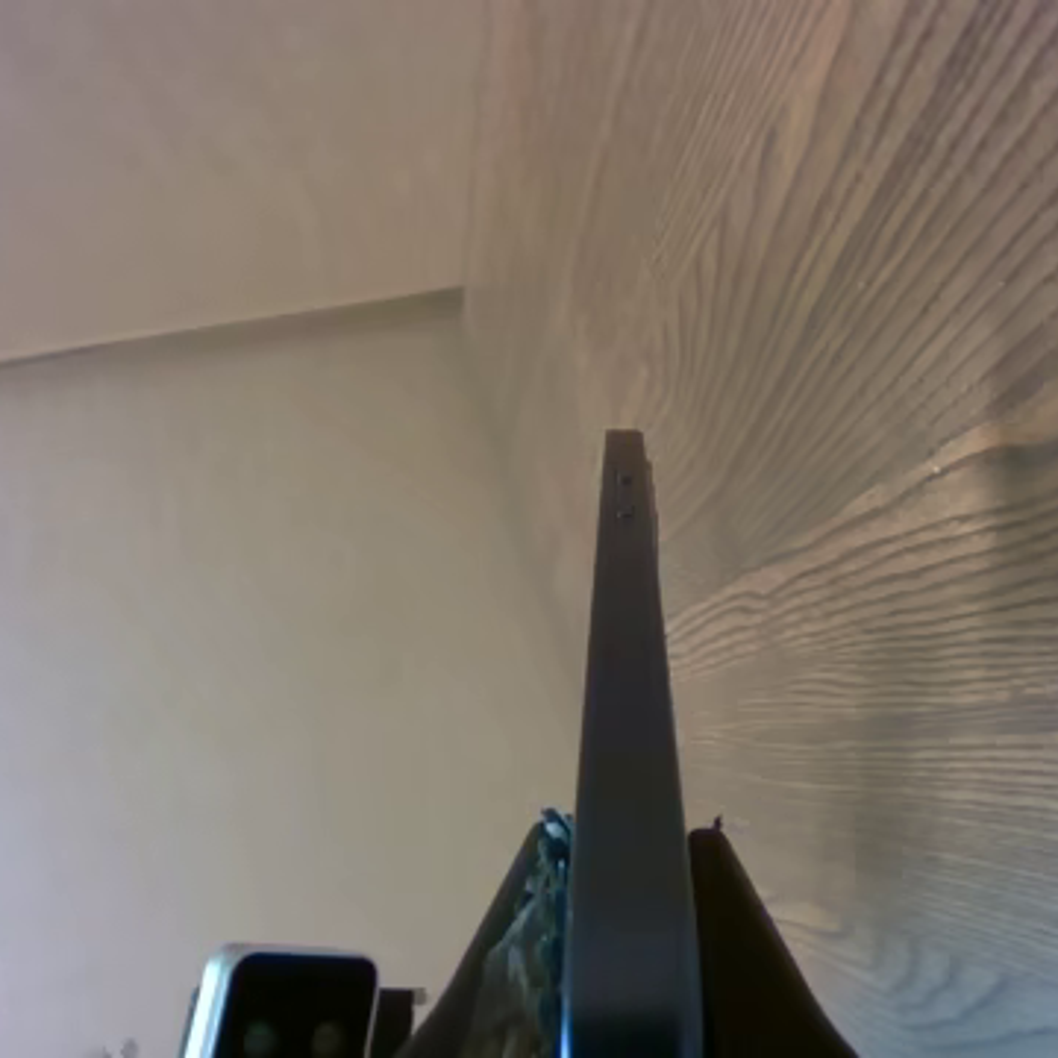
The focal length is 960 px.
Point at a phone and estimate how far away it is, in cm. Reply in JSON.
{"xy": [286, 1000], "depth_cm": 25.8}
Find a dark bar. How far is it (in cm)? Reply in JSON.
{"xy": [630, 959], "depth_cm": 6.4}
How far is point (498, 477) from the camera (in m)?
0.93
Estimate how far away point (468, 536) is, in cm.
91.5
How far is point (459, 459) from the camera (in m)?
0.93
